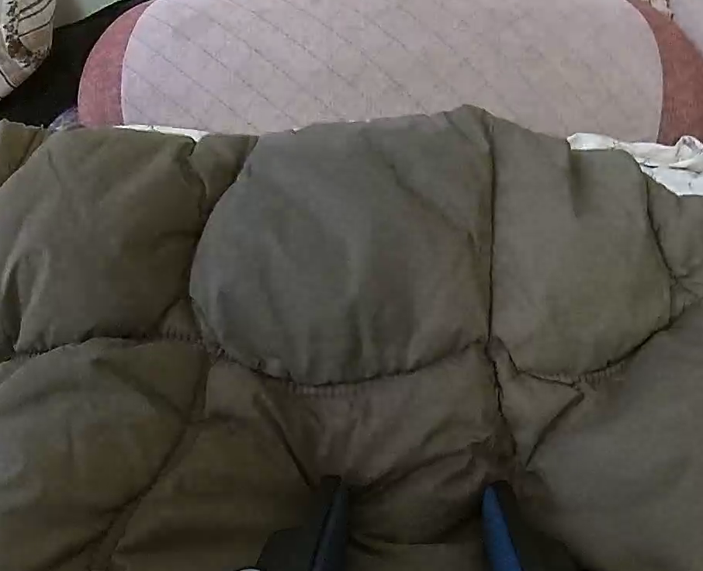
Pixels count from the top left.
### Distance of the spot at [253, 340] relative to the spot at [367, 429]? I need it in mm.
Around 39 mm, point to point.

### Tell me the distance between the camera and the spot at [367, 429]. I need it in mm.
113 mm.

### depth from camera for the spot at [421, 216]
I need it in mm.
I'd estimate 129 mm.

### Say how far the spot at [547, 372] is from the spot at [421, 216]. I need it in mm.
Best guess: 54 mm.

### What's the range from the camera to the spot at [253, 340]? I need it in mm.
Approximately 126 mm.

